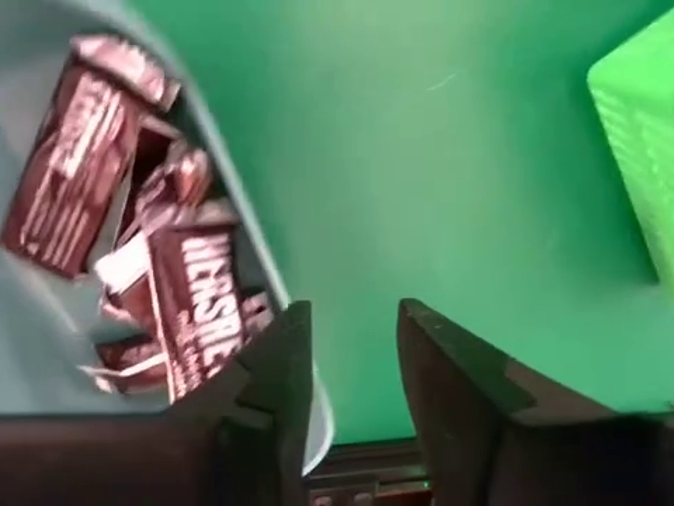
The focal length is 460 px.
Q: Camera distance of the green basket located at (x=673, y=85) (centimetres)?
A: 11.3 centimetres
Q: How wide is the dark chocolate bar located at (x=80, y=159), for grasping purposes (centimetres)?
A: 2.7 centimetres
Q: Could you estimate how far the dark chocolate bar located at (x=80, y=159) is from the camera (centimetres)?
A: 13.8 centimetres
